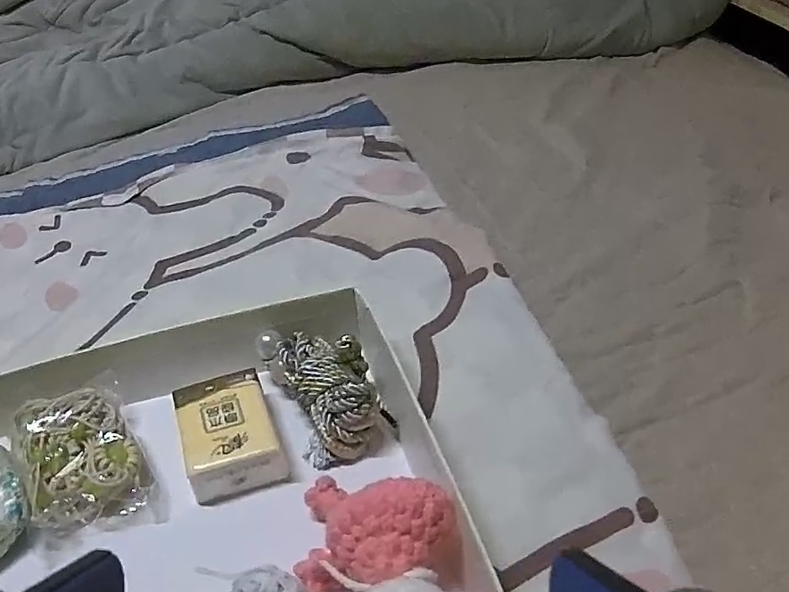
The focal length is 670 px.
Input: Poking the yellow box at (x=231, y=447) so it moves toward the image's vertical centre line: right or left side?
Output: left
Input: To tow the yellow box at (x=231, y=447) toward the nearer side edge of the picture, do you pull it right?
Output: no
